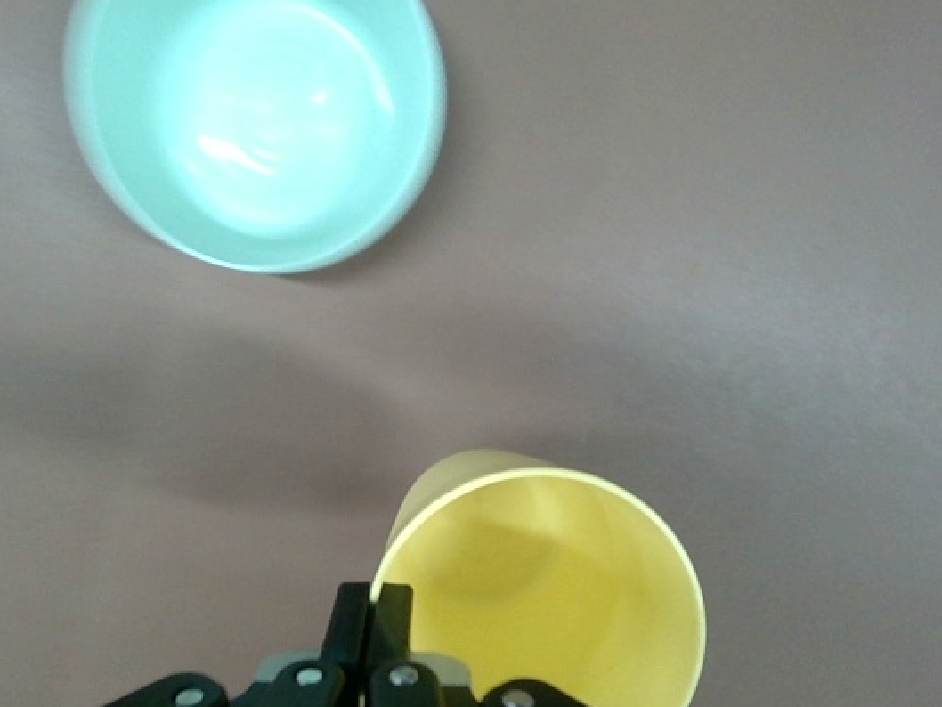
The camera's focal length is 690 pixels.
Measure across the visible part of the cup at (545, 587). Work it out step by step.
Actual size ≈ 7.5 cm
Edges: (389, 544), (703, 631)
Size in pixels = √((703 − 389)² + (631 − 544)²) = 326 px
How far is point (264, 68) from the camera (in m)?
0.267
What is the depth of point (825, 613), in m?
0.335
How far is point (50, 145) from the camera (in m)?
0.268
